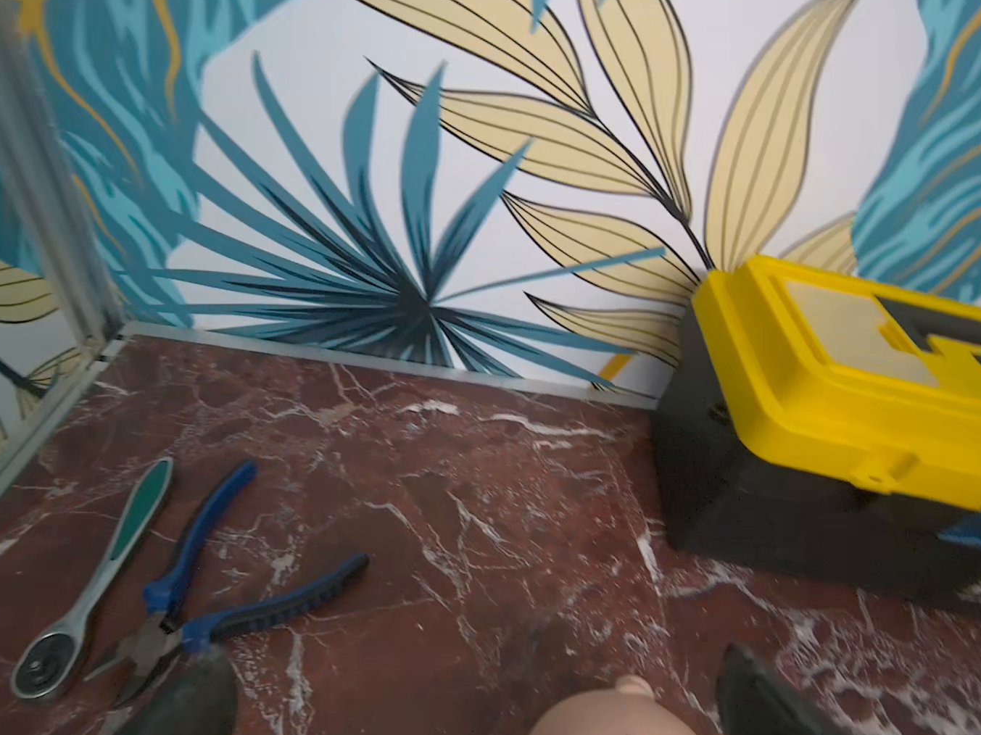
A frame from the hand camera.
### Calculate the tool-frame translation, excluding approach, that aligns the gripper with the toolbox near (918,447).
right by 25.4 cm, down by 6.5 cm

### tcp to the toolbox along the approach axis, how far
17.1 cm

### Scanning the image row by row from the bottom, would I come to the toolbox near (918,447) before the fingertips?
no

